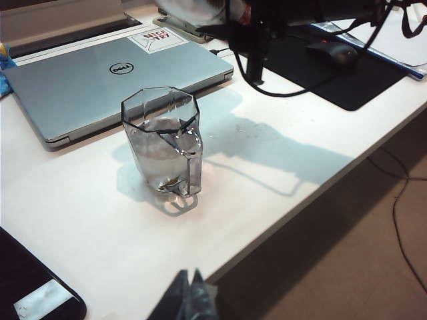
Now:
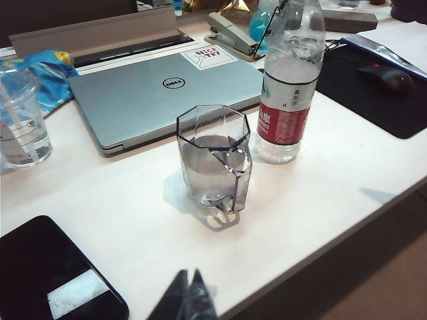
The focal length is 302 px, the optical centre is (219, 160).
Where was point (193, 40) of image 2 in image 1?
[140, 23]
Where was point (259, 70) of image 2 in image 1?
[210, 51]
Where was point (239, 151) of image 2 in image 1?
[189, 132]
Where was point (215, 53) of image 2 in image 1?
[164, 36]
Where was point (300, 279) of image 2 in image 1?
[270, 256]
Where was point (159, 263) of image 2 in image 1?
[116, 254]
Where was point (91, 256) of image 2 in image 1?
[43, 257]
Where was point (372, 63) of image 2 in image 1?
[320, 40]
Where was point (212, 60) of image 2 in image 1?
[161, 43]
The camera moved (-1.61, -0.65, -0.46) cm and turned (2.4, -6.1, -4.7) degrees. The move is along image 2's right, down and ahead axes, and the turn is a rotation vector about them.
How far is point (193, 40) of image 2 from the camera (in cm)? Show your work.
Same point in image 1: (140, 23)
Lens distortion: small
Without the rotation = (140, 23) rotated by (-2.4, 6.1, 4.7) degrees = (185, 36)
Parallax in x = 185 − 193 = -8 px, too small to triangulate
Depth ≈ 73.8 cm
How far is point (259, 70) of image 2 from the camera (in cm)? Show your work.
Same point in image 1: (210, 51)
Lens distortion: small
Without the rotation = (210, 51) rotated by (-2.4, 6.1, 4.7) degrees = (250, 66)
Parallax in x = 250 − 259 = -9 px, too small to triangulate
Depth ≈ 59.6 cm
